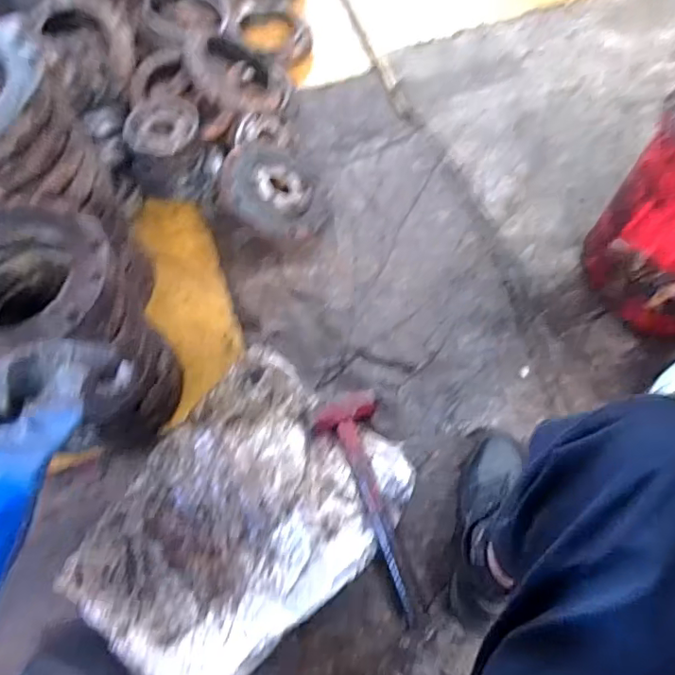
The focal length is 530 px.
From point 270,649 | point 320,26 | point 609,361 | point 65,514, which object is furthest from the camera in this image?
point 320,26

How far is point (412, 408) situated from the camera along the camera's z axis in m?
0.843

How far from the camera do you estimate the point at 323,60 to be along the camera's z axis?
118.5 cm

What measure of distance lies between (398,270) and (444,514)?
41.7 centimetres

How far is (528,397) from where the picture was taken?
84.2 centimetres

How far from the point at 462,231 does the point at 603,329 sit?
297 mm

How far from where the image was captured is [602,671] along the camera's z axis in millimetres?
326

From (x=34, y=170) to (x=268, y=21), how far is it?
2.788ft

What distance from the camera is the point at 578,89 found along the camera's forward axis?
3.719 ft

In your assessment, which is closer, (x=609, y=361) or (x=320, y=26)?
(x=609, y=361)

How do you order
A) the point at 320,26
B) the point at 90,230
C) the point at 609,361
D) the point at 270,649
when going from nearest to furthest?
1. the point at 90,230
2. the point at 270,649
3. the point at 609,361
4. the point at 320,26

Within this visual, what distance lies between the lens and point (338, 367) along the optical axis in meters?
0.873

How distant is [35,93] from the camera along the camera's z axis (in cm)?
56.1

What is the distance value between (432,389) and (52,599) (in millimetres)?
637

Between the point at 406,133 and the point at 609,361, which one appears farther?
the point at 406,133

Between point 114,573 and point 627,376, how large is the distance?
829mm

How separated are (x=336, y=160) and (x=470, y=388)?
0.531 metres

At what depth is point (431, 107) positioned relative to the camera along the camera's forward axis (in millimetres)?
1110

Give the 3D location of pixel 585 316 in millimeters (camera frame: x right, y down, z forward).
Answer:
(424, -36, 908)

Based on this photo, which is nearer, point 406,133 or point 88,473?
point 88,473

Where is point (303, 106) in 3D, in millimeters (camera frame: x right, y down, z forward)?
(-72, -497, 1144)

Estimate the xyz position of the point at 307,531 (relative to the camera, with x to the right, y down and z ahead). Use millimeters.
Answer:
(-41, 269, 738)

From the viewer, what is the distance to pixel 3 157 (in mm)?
547
